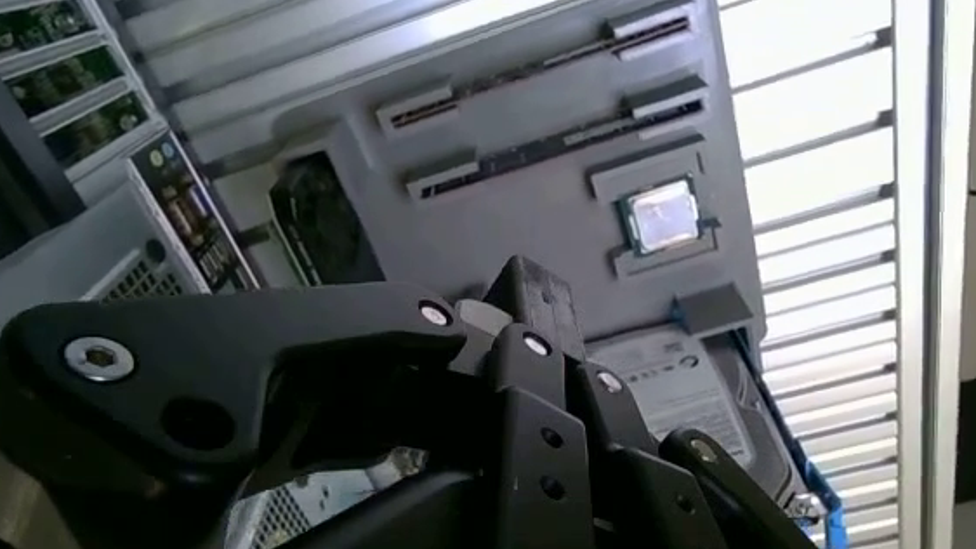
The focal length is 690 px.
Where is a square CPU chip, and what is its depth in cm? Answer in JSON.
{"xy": [662, 214], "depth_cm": 34.4}
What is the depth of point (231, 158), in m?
0.35
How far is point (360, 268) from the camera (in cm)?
32.3
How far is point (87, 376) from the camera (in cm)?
6.6
